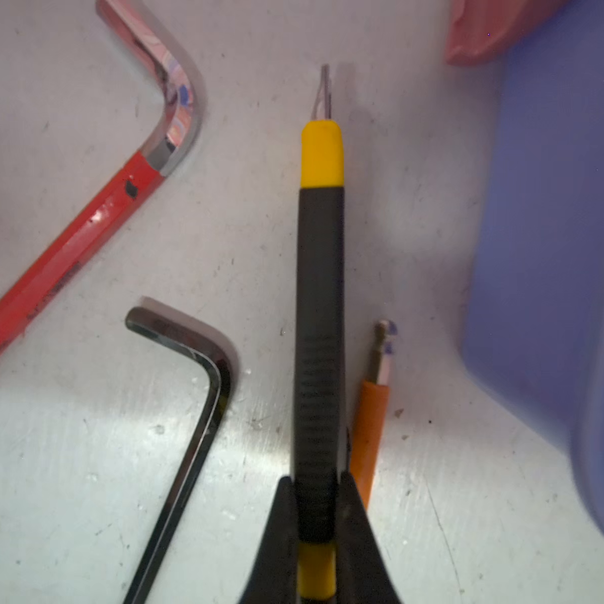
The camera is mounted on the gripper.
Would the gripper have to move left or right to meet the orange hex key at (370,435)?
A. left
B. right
B. right
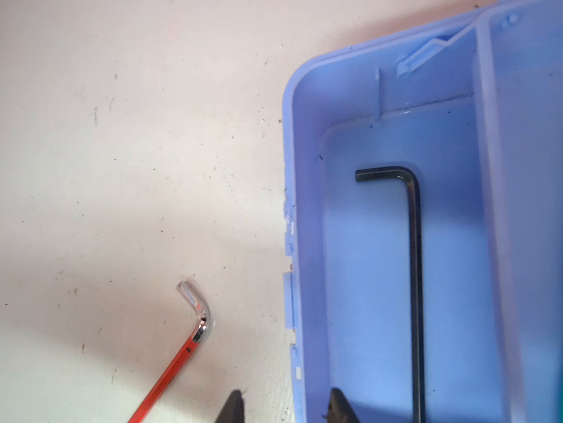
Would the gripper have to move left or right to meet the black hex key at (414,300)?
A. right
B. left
A. right
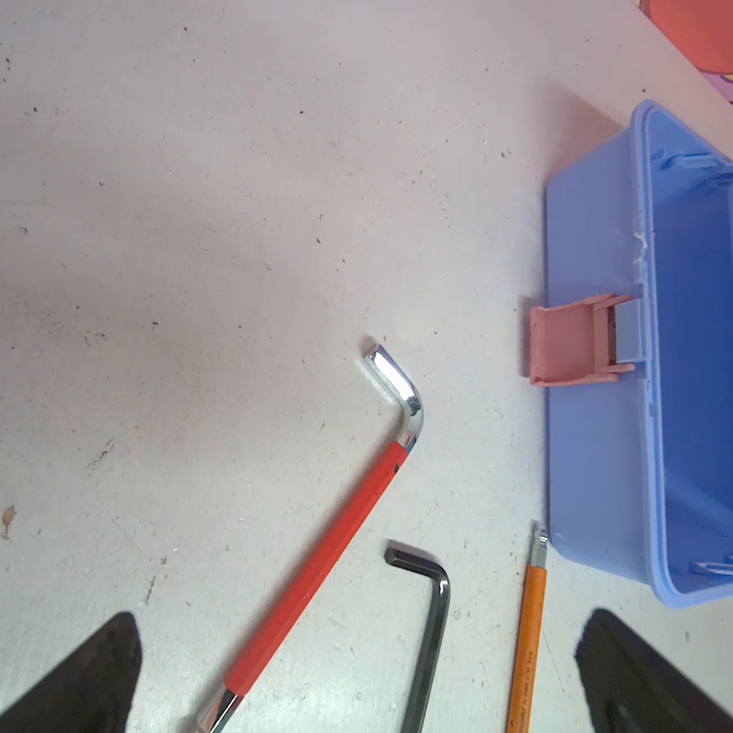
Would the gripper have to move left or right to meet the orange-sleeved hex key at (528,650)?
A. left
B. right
B. right
